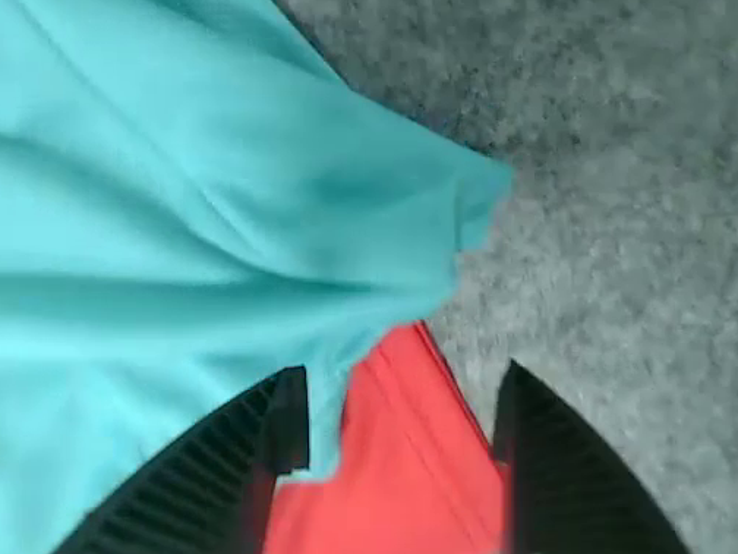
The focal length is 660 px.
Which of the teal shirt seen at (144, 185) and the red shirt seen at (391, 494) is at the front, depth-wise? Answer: Going with the teal shirt.
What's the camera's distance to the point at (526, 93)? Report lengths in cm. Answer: Close to 15.8 centimetres.
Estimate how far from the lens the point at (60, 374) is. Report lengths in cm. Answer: I'd say 16.5 centimetres.
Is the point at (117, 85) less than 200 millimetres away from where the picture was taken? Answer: Yes.
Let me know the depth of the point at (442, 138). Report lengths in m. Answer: 0.145 metres, roughly.
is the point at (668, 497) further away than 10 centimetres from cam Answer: Yes.
